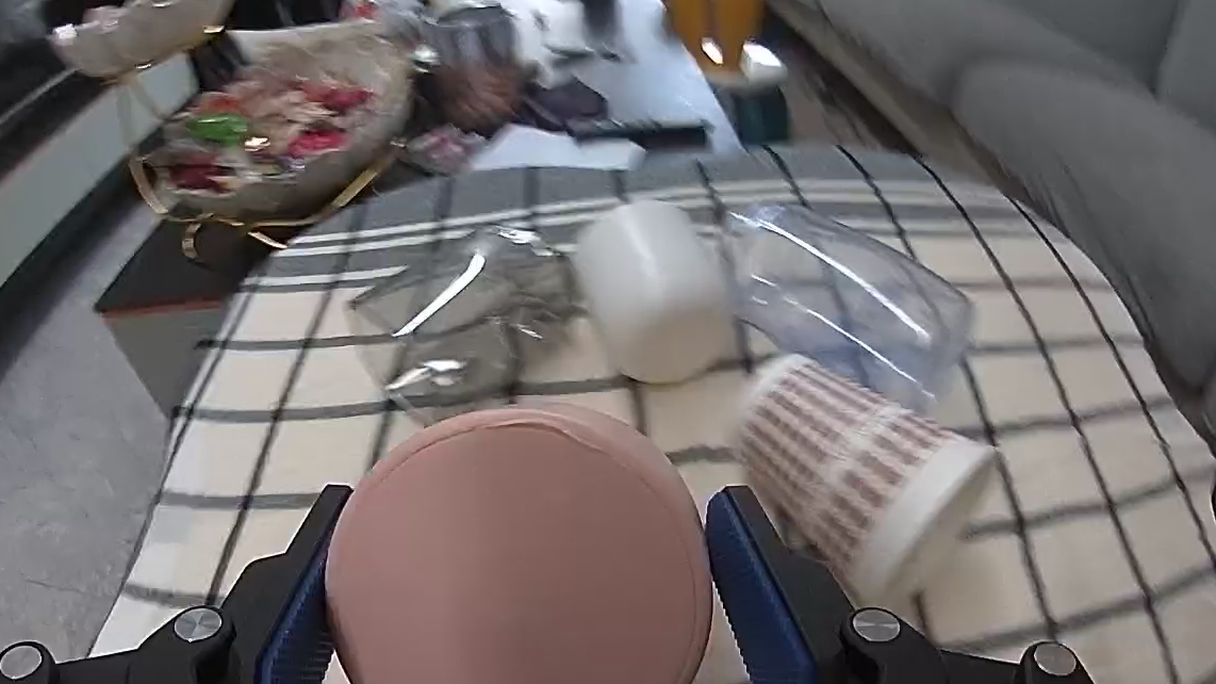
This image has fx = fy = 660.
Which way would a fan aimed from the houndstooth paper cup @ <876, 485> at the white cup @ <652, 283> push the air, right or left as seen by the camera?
left

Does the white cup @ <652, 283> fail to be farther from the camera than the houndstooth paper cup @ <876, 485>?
no

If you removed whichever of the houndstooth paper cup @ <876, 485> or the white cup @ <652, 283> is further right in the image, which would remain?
the white cup

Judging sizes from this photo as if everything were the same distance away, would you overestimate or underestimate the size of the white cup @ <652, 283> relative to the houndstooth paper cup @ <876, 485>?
underestimate

